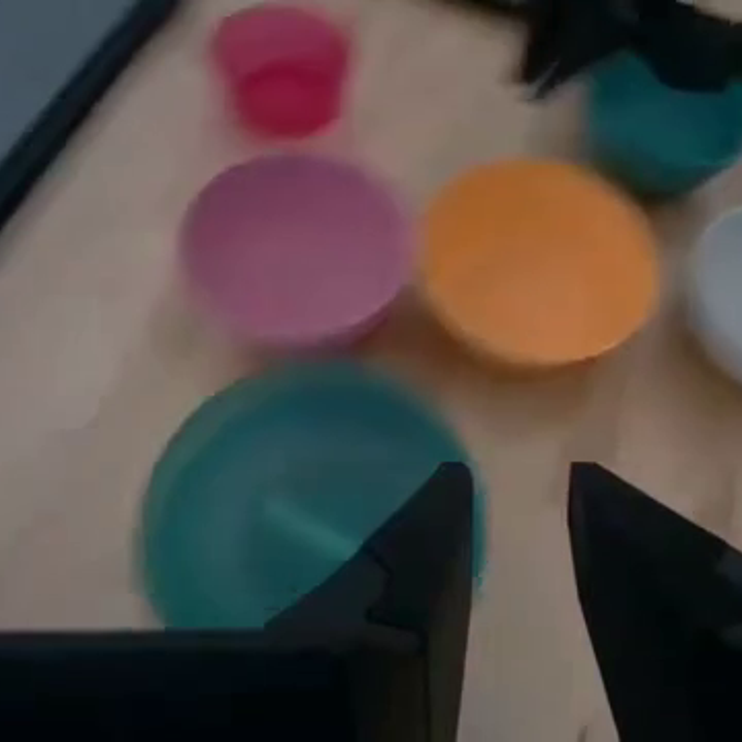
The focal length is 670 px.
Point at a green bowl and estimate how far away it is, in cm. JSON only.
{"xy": [297, 514], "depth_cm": 39.7}
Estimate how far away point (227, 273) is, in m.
0.45
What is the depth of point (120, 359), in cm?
44.9
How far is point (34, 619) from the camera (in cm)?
37.5
